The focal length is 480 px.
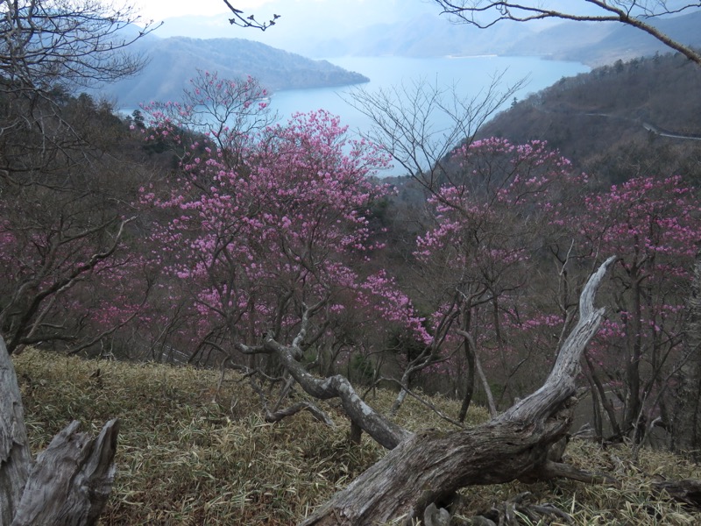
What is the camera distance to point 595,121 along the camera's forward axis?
1703cm

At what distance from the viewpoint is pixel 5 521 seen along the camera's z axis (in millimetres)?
1826

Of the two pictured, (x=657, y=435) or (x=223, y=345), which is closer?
(x=657, y=435)

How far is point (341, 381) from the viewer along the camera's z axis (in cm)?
308

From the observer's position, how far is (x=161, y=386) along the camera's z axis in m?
4.36

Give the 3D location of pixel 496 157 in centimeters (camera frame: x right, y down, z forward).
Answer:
(263, -191, 867)

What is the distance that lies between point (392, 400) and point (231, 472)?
4.77 meters

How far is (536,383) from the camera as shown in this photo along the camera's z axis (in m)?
9.16

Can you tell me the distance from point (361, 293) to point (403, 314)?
1202mm

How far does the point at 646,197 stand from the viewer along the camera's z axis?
8.05 metres

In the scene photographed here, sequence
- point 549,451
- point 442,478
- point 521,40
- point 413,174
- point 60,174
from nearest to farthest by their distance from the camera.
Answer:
1. point 442,478
2. point 549,451
3. point 413,174
4. point 60,174
5. point 521,40

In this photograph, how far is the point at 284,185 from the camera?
9.05m

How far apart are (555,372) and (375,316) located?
7.98 metres

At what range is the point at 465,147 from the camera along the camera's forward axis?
23.1 ft

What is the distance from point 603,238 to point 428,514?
6.87m

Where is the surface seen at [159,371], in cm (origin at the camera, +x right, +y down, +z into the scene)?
(-207, 117, 521)

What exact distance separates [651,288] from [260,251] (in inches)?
263

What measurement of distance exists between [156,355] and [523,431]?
31.4 ft

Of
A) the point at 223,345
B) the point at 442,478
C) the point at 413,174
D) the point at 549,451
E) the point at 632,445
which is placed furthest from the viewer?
the point at 223,345

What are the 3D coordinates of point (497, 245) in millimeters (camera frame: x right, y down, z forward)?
(2075, -254, 6789)

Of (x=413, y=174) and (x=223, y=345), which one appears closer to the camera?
(x=413, y=174)

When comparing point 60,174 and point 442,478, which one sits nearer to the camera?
point 442,478

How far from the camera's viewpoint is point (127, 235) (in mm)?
11328
